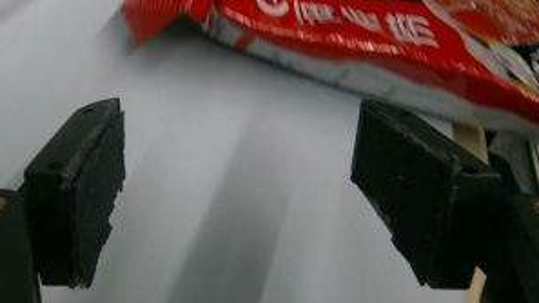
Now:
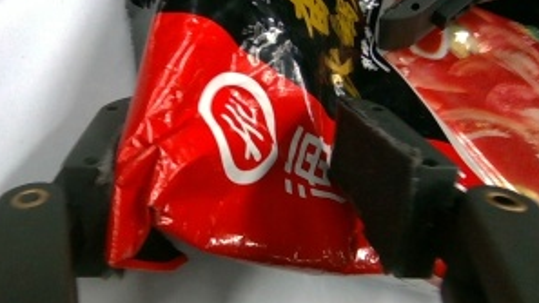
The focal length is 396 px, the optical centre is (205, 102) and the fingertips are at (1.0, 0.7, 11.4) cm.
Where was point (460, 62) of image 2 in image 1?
out of view
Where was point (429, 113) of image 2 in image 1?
out of view
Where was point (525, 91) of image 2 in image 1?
out of view
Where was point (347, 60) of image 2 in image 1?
out of view
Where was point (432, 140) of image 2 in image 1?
[407, 1]
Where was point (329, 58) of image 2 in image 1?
out of view
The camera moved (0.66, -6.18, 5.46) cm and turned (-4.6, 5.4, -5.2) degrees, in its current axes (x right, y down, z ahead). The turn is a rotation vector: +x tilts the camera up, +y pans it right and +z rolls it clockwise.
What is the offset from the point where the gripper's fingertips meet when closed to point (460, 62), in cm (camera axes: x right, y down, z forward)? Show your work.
Match in image 1: out of view, so can't triangulate
Estimated depth: about 15.2 cm
Right of the camera = (x - centre x) * depth / focal length = (460 - 205) * 15.2 / 396 = 9.8 cm
Down from the camera = (y - centre y) * depth / focal length = (62 - 102) * 15.2 / 396 = -1.5 cm
Offset = (right, down, depth) - fingertips = (9.8, -1.5, 15.2) - (1.0, 0.7, 11.4) = (8.8, -2.2, 3.8) cm
Would closing now pinch that exact spot? no
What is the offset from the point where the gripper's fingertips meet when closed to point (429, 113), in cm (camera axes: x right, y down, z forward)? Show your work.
Match in image 1: out of view, so can't triangulate
Estimated depth: about 11.9 cm
Right of the camera = (x - centre x) * depth / focal length = (429 - 205) * 11.9 / 396 = 6.7 cm
Down from the camera = (y - centre y) * depth / focal length = (113 - 102) * 11.9 / 396 = 0.3 cm
Offset = (right, down, depth) - fingertips = (6.7, 0.3, 11.9) - (1.0, 0.7, 11.4) = (5.7, -0.4, 0.5) cm
Would closing now pinch that exact spot? no
